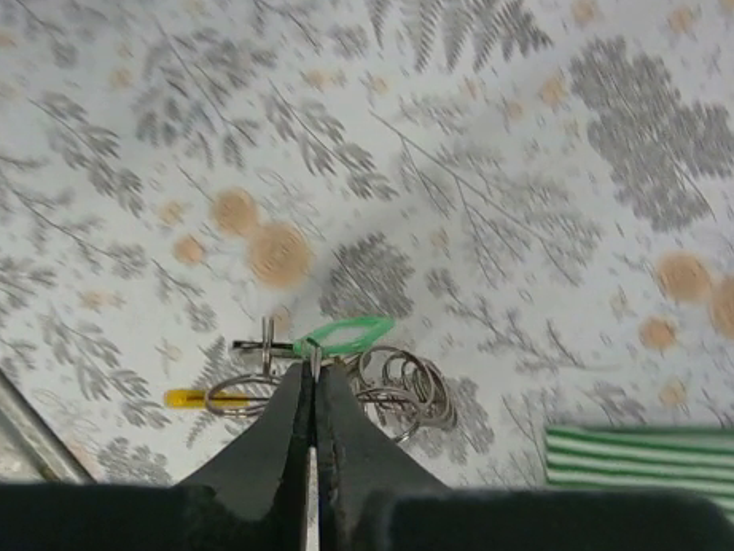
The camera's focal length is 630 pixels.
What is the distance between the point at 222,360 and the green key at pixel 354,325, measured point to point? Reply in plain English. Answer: Straight-line distance, the point at 222,360 to the green key at pixel 354,325: 8.6 centimetres.
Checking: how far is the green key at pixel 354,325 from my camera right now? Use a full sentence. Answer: Seen from the camera, the green key at pixel 354,325 lies at a depth of 38.7 centimetres.
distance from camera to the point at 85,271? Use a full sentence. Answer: From the viewpoint of this photo, the point at 85,271 is 38.8 centimetres away.
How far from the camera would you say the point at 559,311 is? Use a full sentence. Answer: The point at 559,311 has a depth from the camera of 39.5 centimetres.
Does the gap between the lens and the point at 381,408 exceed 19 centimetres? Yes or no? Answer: yes
